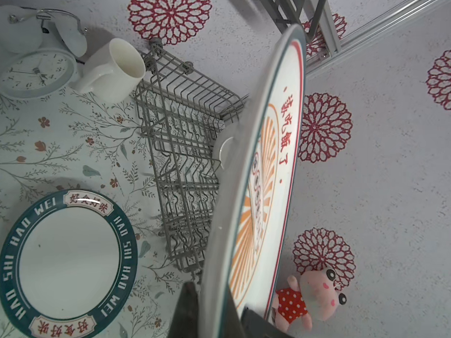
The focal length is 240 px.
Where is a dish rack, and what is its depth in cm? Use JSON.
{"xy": [185, 106], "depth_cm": 68.2}
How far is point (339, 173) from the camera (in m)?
0.708
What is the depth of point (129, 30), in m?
0.488
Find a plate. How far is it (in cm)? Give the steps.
Pixel: (67, 260)
Edge pixels: (2, 249), (133, 285)
Size in pixels = √((133 - 2)² + (285 - 249)²) = 136 px
True size ≈ 16.8 cm
Distance = focal length × true size / size in pixels = 240 × 16.8 / 136 = 29.6 cm
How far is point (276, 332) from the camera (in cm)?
6.7
